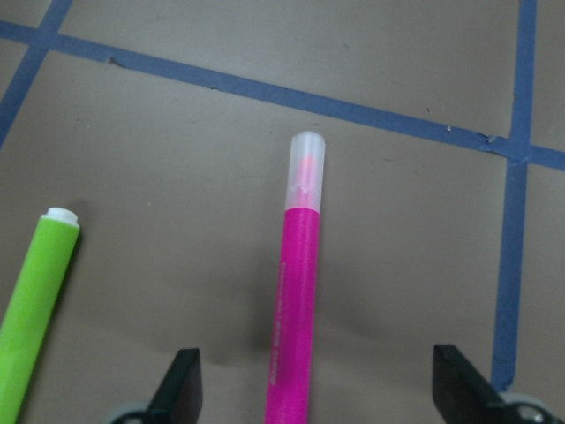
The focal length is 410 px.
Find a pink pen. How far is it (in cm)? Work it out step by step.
Location: (293, 329)
Endpoints: (279, 276), (315, 280)
Size in the image = √((315 - 279)² + (280 - 276)²) = 36 px
Physical size ≈ 1.5 cm
Depth = focal length × physical size / size in the image = 410 × 1.5 / 36 = 17.1 cm
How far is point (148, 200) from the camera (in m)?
0.182
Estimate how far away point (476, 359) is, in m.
0.168
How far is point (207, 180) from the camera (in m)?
0.186
